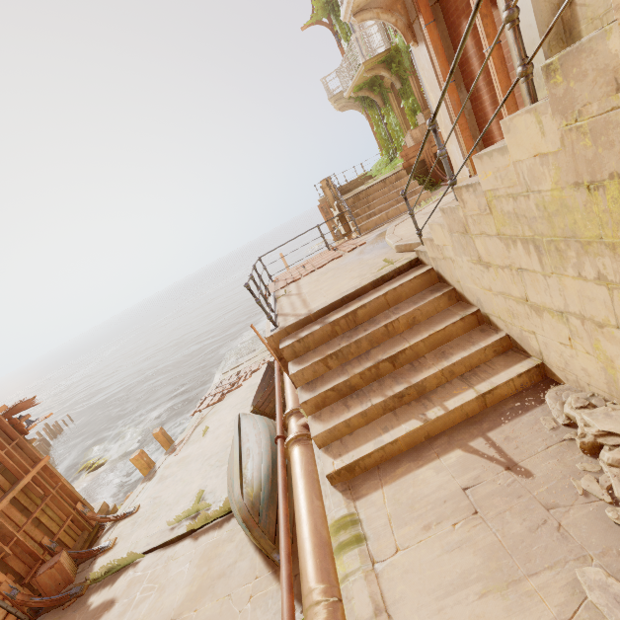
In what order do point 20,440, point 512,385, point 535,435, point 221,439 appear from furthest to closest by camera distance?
point 221,439
point 20,440
point 512,385
point 535,435

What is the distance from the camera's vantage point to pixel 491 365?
4.06 metres

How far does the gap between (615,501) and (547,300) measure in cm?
171

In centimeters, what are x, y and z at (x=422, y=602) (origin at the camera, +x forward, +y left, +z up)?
(246, -87, -229)

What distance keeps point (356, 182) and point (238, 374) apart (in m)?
15.1

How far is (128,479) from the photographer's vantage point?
1804 cm

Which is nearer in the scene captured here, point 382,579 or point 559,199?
point 559,199

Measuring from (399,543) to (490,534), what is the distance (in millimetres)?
787

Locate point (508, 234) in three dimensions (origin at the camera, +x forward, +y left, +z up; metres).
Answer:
(3.17, -1.99, 0.75)

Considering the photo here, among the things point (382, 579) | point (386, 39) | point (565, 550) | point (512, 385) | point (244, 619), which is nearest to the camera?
point (565, 550)

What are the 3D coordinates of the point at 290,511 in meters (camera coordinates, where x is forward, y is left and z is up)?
(5.77, 0.35, -3.70)

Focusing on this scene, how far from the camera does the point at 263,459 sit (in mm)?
6612

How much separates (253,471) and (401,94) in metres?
16.7

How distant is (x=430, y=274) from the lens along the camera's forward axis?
17.3 feet

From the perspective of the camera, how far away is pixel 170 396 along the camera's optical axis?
94.5 feet

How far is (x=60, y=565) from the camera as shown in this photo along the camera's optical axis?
7.43 m

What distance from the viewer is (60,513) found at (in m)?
8.99

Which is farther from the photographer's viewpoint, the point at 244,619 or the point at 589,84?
the point at 244,619

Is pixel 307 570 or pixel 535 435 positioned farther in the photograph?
pixel 307 570

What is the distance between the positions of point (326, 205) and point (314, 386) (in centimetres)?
2024

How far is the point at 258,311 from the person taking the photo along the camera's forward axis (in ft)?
140

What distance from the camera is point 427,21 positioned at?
19.5 ft

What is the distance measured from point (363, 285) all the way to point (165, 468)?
35.7 ft
